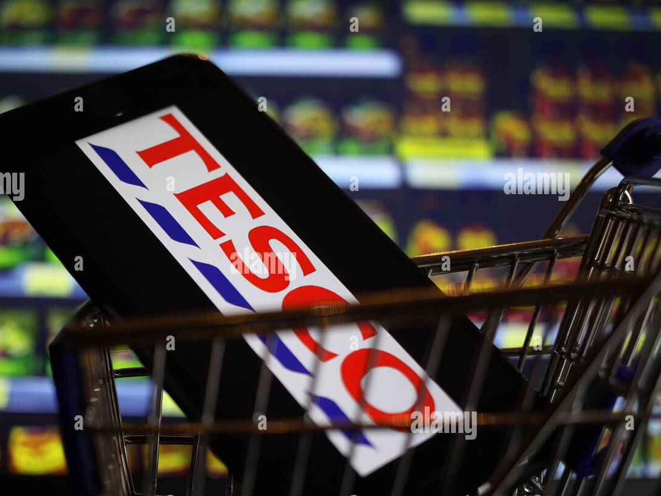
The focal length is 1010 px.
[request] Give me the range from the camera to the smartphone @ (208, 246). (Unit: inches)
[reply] Roughly 9.8 inches.
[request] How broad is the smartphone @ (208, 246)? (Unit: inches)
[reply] roughly 2.5 inches
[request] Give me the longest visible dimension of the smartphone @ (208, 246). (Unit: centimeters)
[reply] That's around 14.0 centimeters.
